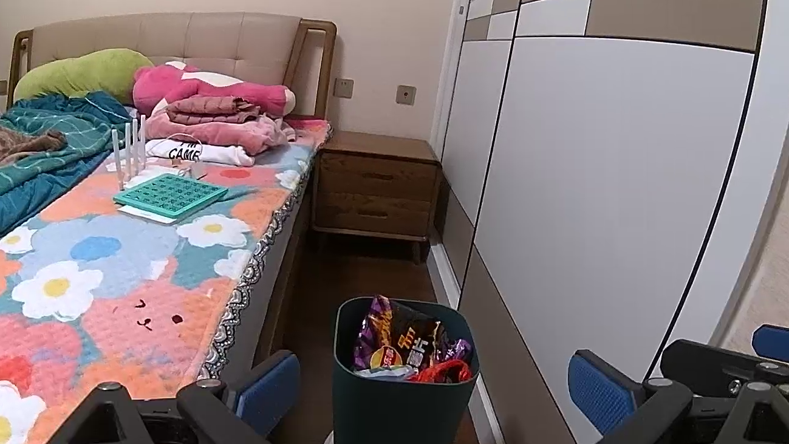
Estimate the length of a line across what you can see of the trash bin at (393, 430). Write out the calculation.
True span ≈ 20.3 cm
Edge pixels: (333, 388), (471, 392)
Span in pixels = √((471 - 333)² + (392 - 388)²) = 138 px
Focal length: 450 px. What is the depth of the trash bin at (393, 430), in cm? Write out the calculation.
Depth = focal length × true span / span in pixels = 450 × 20.3 / 138 = 66.2 cm
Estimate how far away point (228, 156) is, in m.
1.19
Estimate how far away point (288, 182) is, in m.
1.19
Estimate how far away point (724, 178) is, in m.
0.41
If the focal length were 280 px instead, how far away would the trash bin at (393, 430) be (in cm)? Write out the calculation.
Depth = focal length × true span / span in pixels = 280 × 20.3 / 138 = 41.2 cm
